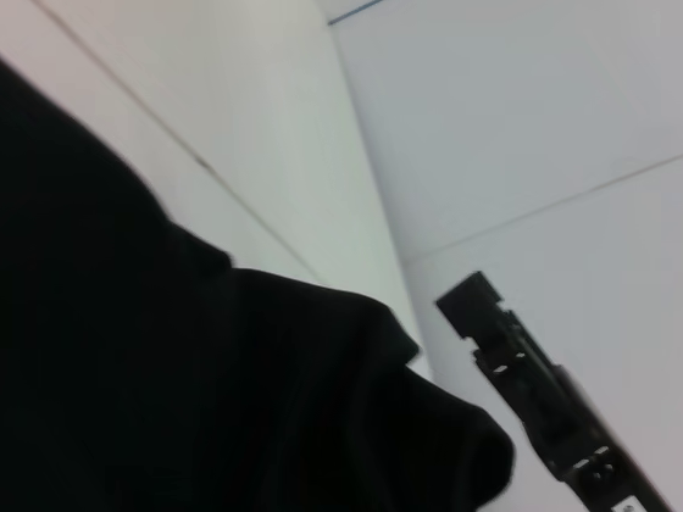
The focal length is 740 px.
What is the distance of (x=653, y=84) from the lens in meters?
0.832

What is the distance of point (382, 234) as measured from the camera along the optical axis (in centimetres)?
81.9

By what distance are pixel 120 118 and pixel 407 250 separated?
0.572m

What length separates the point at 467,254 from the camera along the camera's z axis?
840mm

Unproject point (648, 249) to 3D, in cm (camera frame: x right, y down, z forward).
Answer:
(31.5, -0.7, 77.0)

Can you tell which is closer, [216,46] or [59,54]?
[59,54]

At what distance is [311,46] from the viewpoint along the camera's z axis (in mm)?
832

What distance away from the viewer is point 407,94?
943 mm

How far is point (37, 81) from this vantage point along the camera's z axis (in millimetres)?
273

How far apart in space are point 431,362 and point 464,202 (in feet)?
0.629

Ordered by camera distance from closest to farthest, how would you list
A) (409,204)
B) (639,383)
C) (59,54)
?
(59,54) → (639,383) → (409,204)

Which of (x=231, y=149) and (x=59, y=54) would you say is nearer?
(x=59, y=54)

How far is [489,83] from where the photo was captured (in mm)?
906

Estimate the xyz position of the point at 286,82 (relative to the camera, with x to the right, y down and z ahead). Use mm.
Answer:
(-49, -152, 651)

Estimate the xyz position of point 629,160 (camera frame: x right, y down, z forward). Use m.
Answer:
(0.312, -0.104, 0.811)

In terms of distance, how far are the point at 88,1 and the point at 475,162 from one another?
60.3cm

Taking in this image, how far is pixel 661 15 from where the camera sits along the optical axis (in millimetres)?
858

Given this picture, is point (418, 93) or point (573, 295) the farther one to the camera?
point (418, 93)

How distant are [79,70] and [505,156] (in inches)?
24.94

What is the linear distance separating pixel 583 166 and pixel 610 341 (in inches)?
7.92

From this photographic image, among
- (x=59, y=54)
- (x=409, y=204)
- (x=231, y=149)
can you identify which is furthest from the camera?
(x=409, y=204)

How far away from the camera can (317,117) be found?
720 millimetres

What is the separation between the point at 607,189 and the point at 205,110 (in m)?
0.525
